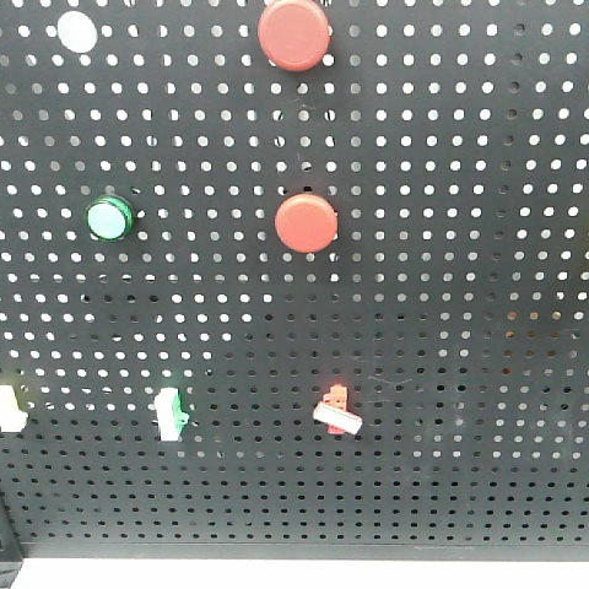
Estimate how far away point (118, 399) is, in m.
0.468
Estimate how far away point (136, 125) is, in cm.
37.4
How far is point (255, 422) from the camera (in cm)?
47.4
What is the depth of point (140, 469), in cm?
49.9
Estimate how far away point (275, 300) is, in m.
0.427
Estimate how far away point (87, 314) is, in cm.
43.3
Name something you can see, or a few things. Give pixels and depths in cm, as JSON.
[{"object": "green round push button", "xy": [109, 217], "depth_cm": 38.6}, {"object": "black perforated pegboard panel", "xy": [252, 279], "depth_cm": 41.7}]
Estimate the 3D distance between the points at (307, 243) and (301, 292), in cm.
5.2
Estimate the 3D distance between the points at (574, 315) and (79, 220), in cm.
34.9
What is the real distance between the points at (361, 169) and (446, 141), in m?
0.056
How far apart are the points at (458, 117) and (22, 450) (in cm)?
43.0
